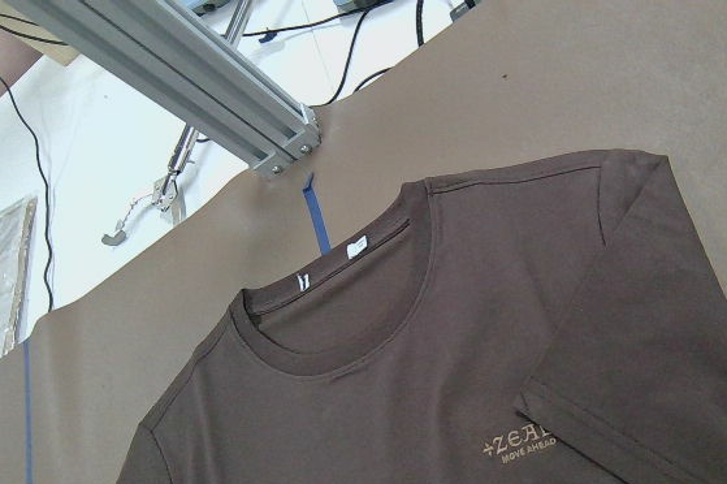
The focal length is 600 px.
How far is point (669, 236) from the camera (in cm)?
35.8
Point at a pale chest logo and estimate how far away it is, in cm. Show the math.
Position in the image: (524, 441)
Edges: (488, 455), (548, 432)
Size in the image = √((548 − 488)² + (455 − 432)²) = 64 px
Physical size ≈ 4.0 cm
Depth = focal length × physical size ÷ size in the image = 600 × 4.0 ÷ 64 = 37.5 cm
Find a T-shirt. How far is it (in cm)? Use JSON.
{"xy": [501, 410], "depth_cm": 37.9}
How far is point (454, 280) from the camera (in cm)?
42.3
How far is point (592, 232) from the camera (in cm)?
38.5
